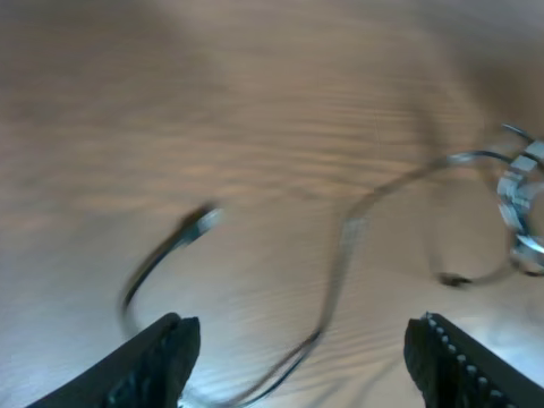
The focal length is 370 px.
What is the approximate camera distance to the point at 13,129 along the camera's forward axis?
0.853 feet

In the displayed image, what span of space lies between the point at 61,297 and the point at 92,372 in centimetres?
23.6

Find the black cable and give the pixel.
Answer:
(338, 255)

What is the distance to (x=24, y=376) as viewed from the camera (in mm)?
256

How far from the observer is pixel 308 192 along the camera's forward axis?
35.4 centimetres

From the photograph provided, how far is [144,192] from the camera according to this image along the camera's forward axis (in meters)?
0.29

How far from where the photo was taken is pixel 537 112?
1.755 feet

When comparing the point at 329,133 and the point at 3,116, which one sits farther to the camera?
the point at 329,133

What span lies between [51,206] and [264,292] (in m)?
0.18

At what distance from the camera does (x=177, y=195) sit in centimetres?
30.3

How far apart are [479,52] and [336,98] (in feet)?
0.86

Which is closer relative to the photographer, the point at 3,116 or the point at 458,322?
the point at 3,116

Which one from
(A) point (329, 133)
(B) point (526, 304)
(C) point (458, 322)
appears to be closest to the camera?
(A) point (329, 133)

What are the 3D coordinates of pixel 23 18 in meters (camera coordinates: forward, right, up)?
(0.265, -0.169, 0.127)

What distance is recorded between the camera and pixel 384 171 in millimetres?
397

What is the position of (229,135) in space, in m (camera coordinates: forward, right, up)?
(0.324, -0.036, 0.059)

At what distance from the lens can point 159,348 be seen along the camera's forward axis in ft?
0.26

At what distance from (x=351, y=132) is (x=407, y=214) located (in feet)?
0.38
